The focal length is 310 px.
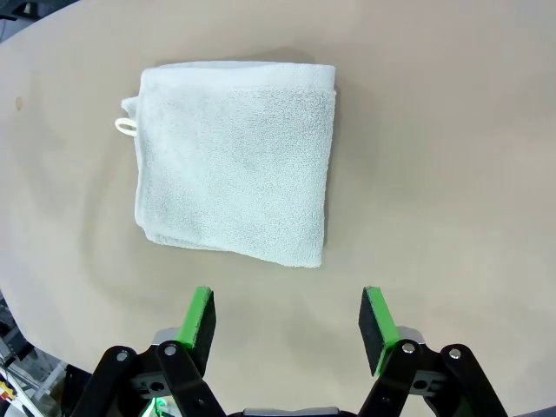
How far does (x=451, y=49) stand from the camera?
20.7 centimetres

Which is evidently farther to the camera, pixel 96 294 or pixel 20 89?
pixel 96 294

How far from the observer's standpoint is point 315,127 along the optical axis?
23.5 centimetres

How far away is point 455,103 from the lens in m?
0.223

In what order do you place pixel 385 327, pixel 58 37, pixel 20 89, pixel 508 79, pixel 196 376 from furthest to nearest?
pixel 20 89
pixel 58 37
pixel 508 79
pixel 385 327
pixel 196 376

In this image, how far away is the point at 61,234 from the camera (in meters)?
0.361

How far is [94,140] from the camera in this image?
0.296 meters

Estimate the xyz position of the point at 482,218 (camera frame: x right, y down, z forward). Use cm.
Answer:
(19.2, 0.3, 25.4)

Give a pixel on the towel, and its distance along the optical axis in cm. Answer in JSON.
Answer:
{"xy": [236, 158], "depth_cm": 26.0}

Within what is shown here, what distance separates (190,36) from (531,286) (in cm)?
43.6

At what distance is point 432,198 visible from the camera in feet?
0.846

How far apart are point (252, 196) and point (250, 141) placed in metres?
0.050

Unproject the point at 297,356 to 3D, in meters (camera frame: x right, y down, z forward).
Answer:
(0.022, 0.172, 0.358)

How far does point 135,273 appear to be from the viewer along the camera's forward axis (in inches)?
13.97

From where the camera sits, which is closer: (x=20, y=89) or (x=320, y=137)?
(x=320, y=137)

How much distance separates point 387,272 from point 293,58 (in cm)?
21.4

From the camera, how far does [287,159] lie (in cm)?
25.2

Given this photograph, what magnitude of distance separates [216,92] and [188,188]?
0.094 meters
